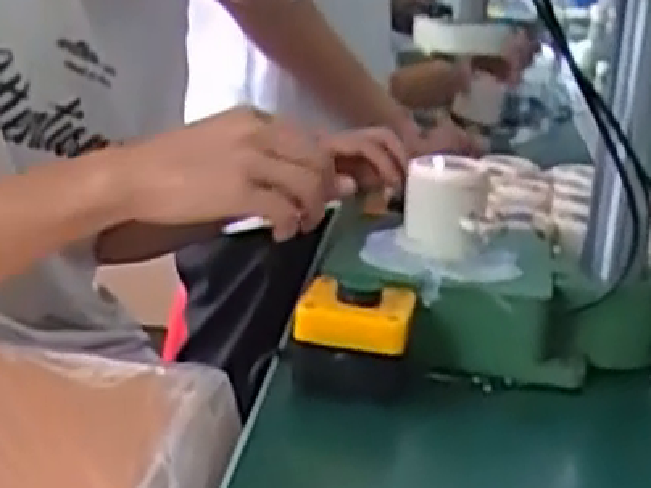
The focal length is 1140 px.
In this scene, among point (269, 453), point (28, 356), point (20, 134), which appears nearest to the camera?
point (269, 453)

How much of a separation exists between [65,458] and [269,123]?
276 mm

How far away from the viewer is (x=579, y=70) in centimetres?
79.9

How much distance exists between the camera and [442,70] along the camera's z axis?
1.511m

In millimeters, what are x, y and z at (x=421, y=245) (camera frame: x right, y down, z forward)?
(65, 1, 777)

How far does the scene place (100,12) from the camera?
0.931 meters

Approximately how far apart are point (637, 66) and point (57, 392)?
0.453 m

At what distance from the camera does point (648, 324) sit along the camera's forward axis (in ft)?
2.533

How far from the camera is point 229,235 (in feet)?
3.877

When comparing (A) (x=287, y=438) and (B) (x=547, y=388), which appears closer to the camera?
(A) (x=287, y=438)

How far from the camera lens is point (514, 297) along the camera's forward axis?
2.444ft

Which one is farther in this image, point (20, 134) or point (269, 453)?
point (20, 134)

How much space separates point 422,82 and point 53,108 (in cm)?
76.9

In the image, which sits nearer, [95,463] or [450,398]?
[450,398]

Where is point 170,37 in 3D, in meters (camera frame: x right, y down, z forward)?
(-0.129, -0.172, 0.946)

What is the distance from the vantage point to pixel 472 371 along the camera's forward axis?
0.740 meters

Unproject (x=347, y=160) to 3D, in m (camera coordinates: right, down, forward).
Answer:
(0.018, -0.067, 0.914)

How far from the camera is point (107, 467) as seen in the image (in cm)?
78.4

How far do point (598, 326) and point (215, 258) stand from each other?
0.546m

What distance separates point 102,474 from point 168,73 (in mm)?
351

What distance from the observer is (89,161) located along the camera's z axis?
0.703m

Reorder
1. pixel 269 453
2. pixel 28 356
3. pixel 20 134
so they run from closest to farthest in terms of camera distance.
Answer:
pixel 269 453, pixel 28 356, pixel 20 134

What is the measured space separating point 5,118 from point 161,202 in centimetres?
21.8
